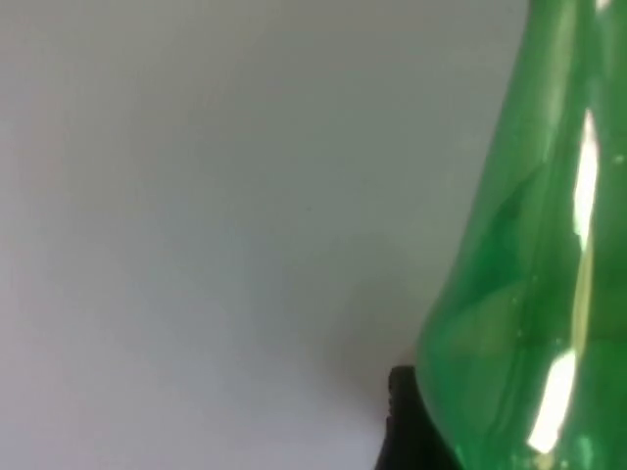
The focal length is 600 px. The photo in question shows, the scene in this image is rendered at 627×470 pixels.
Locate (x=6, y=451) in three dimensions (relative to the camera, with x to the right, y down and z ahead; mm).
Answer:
(-64, 43, 125)

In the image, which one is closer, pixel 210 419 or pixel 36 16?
pixel 36 16

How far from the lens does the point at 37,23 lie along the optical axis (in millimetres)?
101

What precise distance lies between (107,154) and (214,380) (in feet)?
0.159

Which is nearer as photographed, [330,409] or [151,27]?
[151,27]

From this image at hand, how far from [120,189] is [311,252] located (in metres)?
0.037

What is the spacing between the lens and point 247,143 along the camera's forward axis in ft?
0.354

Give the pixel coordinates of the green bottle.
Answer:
[529,274]

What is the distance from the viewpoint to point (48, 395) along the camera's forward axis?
12.2cm

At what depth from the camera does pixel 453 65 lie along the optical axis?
0.105 m

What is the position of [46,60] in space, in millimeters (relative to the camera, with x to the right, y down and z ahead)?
(-46, -32, 103)

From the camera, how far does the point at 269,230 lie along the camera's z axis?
0.113 metres

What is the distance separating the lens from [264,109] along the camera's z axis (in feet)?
0.349

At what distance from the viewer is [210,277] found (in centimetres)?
11.5

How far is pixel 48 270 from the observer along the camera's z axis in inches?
4.49

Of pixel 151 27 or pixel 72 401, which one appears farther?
pixel 72 401

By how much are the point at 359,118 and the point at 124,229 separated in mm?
48

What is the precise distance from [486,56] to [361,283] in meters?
0.047
